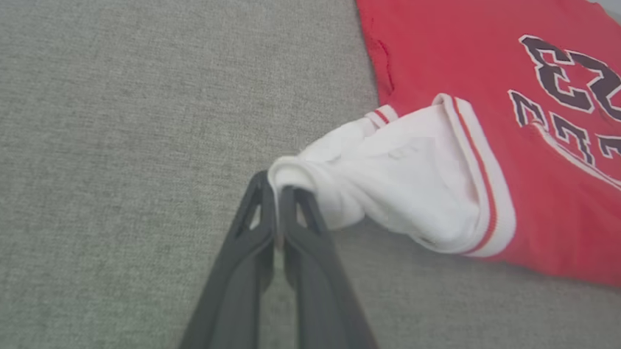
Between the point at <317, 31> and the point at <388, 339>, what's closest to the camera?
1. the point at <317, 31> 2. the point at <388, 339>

2. the point at <388, 339>

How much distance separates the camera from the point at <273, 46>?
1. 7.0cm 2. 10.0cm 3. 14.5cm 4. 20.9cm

4. 20.9cm

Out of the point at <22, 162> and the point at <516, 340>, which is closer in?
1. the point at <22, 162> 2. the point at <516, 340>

1. the point at <22, 162>

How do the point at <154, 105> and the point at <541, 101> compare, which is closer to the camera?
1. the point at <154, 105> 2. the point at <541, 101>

1. the point at <154, 105>

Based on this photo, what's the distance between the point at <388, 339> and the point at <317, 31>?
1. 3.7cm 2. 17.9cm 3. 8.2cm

2. 17.9cm

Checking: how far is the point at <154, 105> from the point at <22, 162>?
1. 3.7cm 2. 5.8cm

2. 5.8cm

